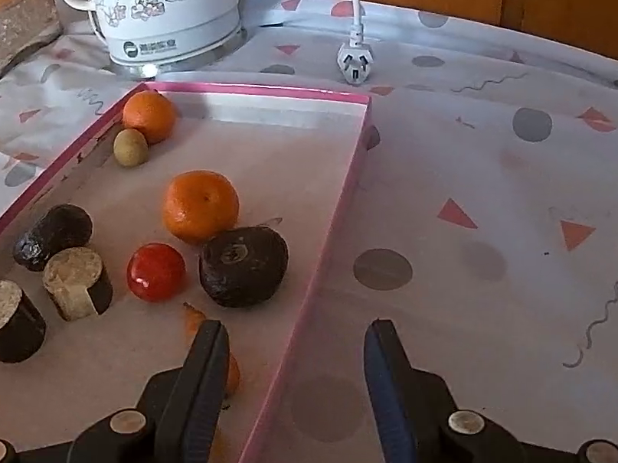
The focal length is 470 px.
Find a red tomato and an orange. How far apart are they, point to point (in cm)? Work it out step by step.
Red tomato: pixel (154, 268), depth ~ 21.5 cm
Orange: pixel (201, 202), depth ~ 23.4 cm
Offset in the image plane ~ 3.7 cm
Depth offset = 23.4 - 21.5 = 1.9 cm
Straight-line distance = sqrt(offset in the image plane**2 + depth offset**2) = sqrt(3.7**2 + 1.9**2) = 4.2 cm
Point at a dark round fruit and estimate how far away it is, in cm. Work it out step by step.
Pixel: (243, 265)
Edges: (199, 266), (286, 266)
Size in pixels = 286 - 199 = 87 px
Real size ~ 4.1 cm
Depth = focal length * real size / size in pixels = 470 * 4.1 / 87 = 22.1 cm
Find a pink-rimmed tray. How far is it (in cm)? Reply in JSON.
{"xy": [290, 147], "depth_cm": 31.5}
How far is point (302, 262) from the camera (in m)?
0.239
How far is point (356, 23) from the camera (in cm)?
37.4
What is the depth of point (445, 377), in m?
0.188
